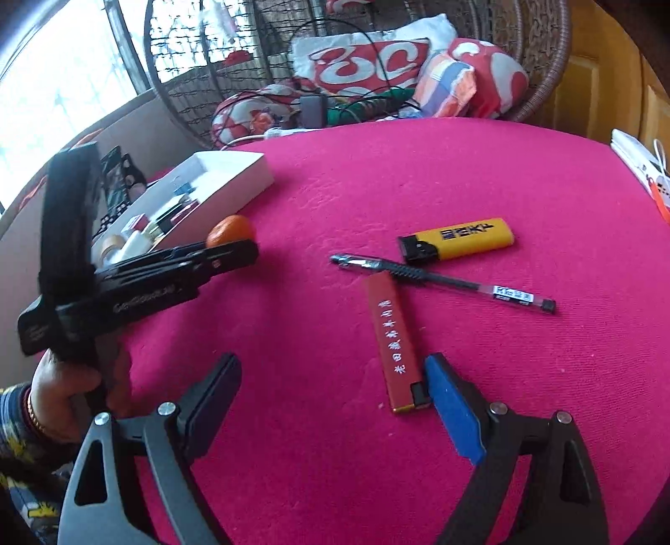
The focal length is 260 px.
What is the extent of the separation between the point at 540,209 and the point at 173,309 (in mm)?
331

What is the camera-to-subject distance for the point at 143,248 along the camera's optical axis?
0.255 metres

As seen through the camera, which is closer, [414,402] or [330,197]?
[414,402]

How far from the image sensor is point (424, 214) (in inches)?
7.36

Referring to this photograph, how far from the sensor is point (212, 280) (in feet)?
0.691

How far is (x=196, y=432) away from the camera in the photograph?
0.212 ft

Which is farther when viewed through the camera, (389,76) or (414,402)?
(389,76)

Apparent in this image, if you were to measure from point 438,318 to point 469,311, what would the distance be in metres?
0.019

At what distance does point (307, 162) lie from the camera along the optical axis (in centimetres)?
30.5

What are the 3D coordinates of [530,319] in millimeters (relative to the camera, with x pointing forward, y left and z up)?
(113, -111, -20)

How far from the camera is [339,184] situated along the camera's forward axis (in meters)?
0.247

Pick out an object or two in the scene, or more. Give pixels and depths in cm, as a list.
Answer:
- red lighter (396, 345): 12.0 cm

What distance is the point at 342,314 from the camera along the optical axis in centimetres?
15.3

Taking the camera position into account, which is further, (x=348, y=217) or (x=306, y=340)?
(x=348, y=217)

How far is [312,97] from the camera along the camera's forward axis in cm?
36.3

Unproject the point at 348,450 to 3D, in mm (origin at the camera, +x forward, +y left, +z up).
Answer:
(104, -7, -79)

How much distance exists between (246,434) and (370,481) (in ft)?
0.236

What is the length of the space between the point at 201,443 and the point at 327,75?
0.862 m
